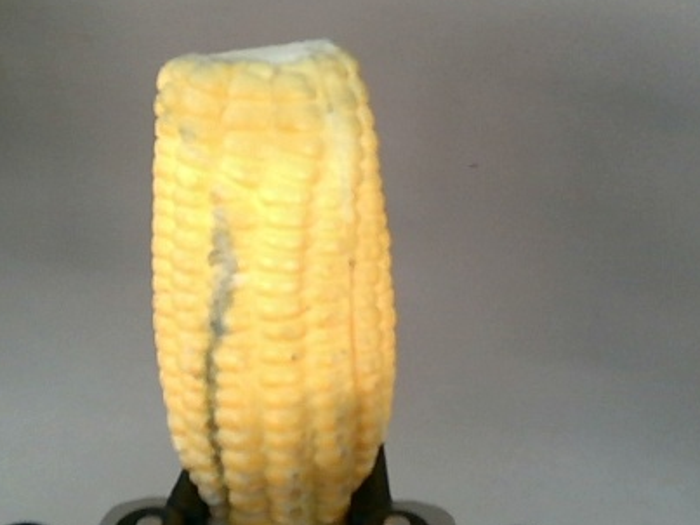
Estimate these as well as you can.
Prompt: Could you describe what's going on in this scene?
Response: A yellow ear of corn with a flat, cut-looking top stands upright between black gripper fingers. Some dark grayish streaks run between its rows of kernels, and the background is plain gray.

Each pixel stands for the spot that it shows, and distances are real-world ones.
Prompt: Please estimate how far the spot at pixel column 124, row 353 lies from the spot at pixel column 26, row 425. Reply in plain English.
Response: Straight-line distance, the spot at pixel column 124, row 353 to the spot at pixel column 26, row 425: 104 millimeters.

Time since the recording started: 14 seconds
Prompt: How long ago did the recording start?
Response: The recording started 14 seconds ago.

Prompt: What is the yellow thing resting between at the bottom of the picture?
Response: The ear of corn is between the black gripper fingers.

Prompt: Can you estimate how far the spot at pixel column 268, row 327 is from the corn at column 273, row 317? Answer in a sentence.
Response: From the corn at column 273, row 317 to the spot at pixel column 268, row 327 it is 2 millimeters.

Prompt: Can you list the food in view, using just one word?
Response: Corn

